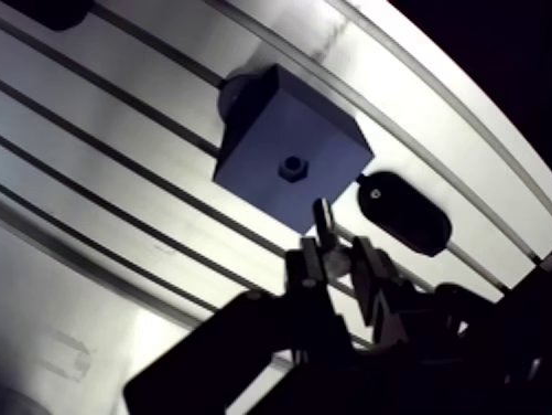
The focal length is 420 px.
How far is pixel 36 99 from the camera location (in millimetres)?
303

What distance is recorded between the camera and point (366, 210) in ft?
1.142

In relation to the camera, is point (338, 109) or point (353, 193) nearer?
point (338, 109)

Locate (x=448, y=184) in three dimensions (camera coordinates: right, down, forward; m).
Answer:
(0.152, -0.020, 0.350)

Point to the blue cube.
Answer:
(287, 148)

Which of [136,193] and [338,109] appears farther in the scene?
[136,193]

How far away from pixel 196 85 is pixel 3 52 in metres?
0.170

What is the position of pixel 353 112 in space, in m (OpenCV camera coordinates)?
(0.059, -0.073, 0.316)

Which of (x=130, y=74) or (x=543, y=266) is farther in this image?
(x=543, y=266)

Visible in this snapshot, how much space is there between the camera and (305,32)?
28.4 cm

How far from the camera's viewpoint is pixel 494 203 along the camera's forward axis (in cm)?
35.9

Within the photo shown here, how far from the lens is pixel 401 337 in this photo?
0.109 m

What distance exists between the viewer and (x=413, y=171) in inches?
13.50

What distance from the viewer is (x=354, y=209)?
36.1cm

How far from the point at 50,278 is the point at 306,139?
30.5 cm

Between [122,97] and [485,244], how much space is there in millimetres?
359

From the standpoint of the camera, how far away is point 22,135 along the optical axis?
1.045 feet

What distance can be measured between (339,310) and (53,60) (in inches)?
14.07
